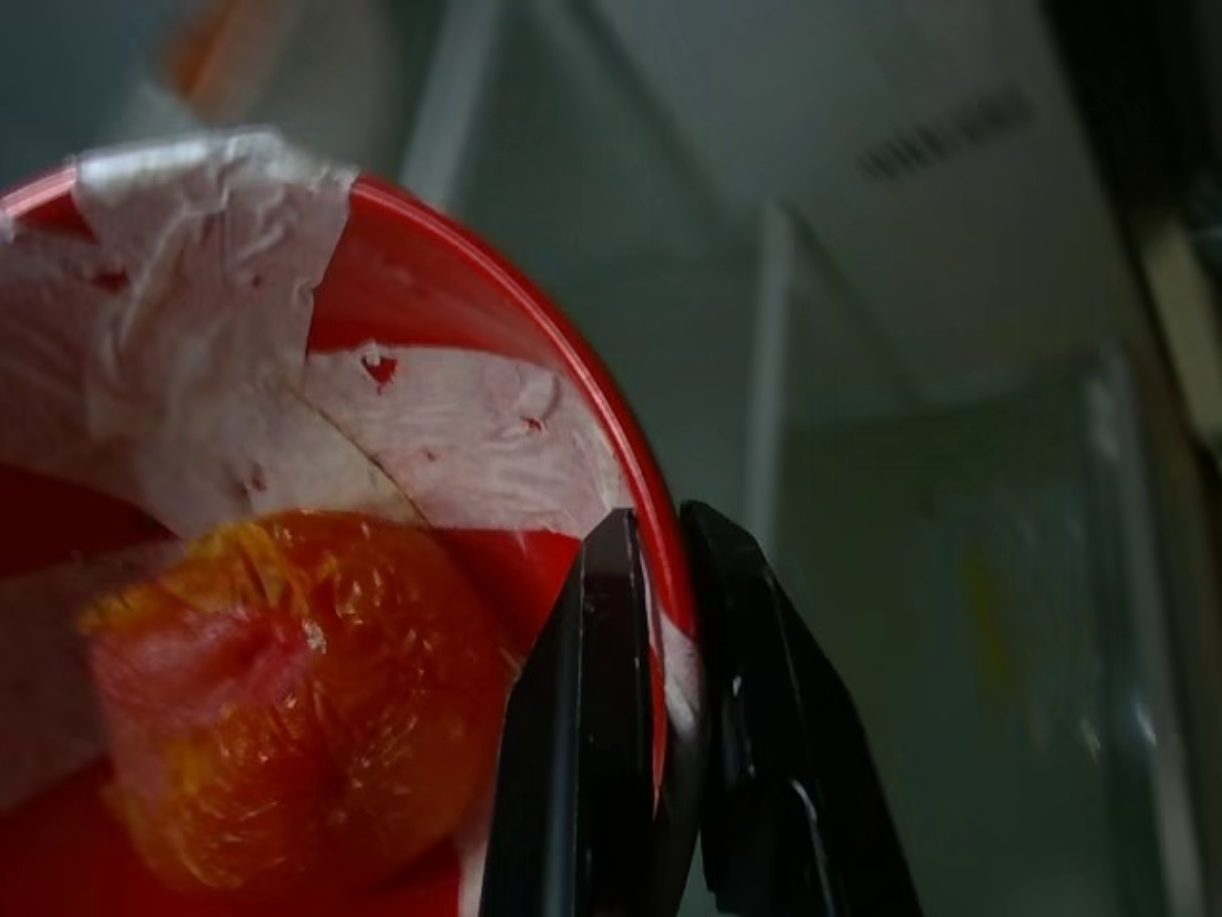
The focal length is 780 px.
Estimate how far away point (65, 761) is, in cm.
13.7
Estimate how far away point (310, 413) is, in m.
0.138
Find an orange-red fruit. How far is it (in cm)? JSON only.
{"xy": [302, 686], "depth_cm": 11.3}
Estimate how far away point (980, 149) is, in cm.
34.1
